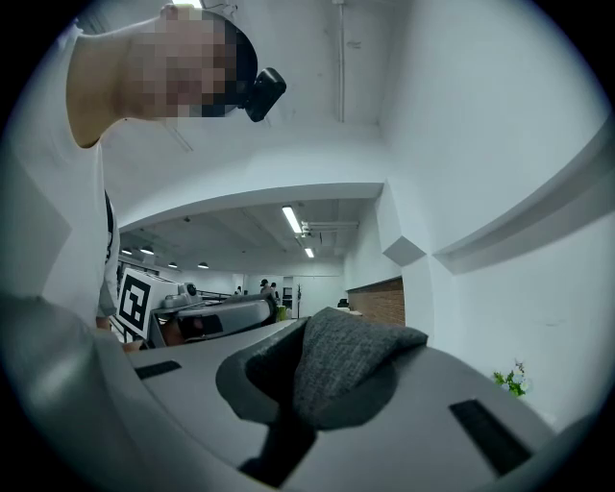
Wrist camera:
From where the picture was taken, point (429, 317) is about 0.73 m away.
Of point (311, 121) and point (374, 150), the more distant from the viewpoint is point (311, 121).
The z-distance from the camera to point (352, 225) is 3.42 m.
The depth offset of point (258, 265) relative to point (338, 159) is 5.11 m.
In camera coordinates, point (380, 144) has a depth of 1.30 m.
A straight line from point (258, 265) to point (311, 121) would be 5.87 m long.
